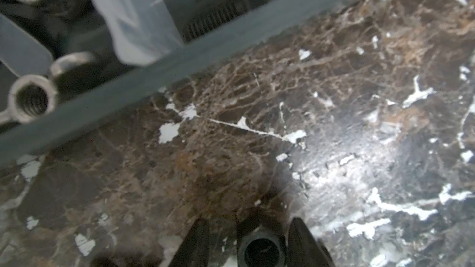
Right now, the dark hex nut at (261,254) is 0.5 in from the gripper tips.
